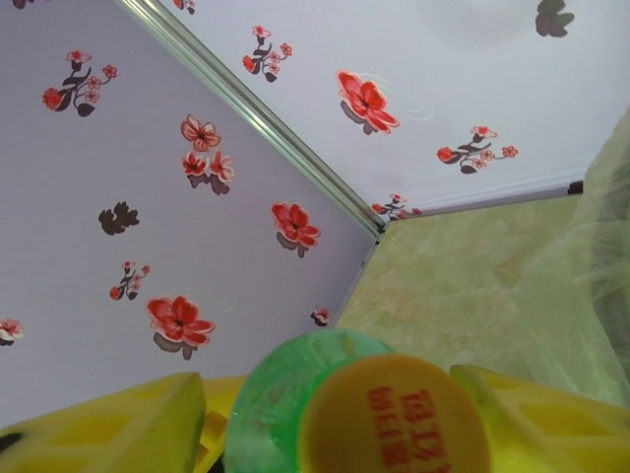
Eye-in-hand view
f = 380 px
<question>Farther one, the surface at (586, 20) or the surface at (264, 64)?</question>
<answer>the surface at (264, 64)</answer>
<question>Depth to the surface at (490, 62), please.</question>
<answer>approx. 430 millimeters</answer>
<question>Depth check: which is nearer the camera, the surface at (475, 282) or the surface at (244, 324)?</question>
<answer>the surface at (475, 282)</answer>
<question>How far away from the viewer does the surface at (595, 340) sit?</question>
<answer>approx. 100 millimeters</answer>
